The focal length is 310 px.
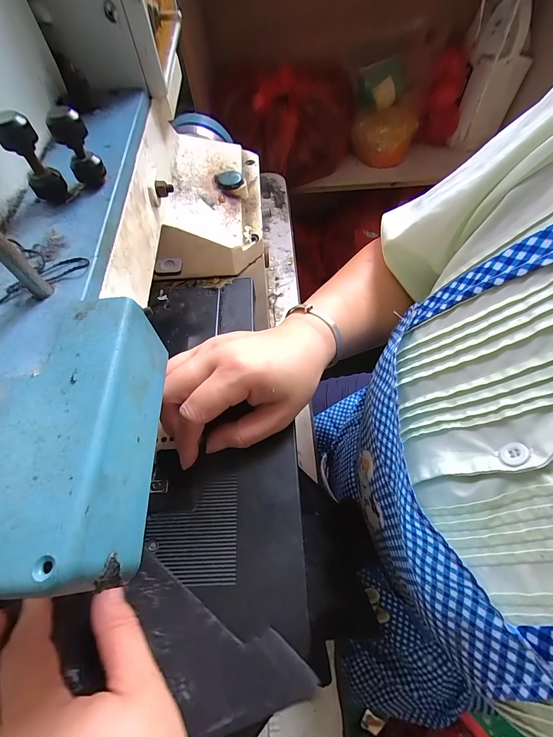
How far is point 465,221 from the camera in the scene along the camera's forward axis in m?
0.222

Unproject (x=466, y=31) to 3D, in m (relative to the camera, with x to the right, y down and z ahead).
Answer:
(0.466, -0.828, 0.825)

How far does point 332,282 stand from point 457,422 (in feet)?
0.582

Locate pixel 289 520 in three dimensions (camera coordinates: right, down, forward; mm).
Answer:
(8, 100, 199)

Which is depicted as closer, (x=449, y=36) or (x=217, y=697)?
(x=217, y=697)

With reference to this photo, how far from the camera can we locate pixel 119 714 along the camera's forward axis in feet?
0.405

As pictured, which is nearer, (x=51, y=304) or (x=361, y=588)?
(x=51, y=304)

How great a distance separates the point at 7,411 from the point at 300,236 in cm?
108.0

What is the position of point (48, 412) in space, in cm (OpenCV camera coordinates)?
(-8.3, 1.6, 11.1)

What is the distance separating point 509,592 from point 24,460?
0.217 metres

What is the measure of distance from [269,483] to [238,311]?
15.4 centimetres

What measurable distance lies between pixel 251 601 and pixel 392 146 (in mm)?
1119

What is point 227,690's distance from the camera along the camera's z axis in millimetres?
154

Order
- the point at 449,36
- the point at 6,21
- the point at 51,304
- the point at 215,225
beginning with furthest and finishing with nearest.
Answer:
the point at 449,36
the point at 215,225
the point at 6,21
the point at 51,304

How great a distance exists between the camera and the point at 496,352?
17.6cm

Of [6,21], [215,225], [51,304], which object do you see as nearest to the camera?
[51,304]

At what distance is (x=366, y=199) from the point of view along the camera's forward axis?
106.5 cm

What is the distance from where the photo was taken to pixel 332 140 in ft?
2.871

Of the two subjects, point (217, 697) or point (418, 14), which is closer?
point (217, 697)

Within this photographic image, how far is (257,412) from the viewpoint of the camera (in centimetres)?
20.8

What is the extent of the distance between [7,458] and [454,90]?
1.232 meters

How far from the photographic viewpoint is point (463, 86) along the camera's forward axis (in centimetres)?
89.3

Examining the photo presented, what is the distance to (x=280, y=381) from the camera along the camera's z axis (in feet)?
0.639
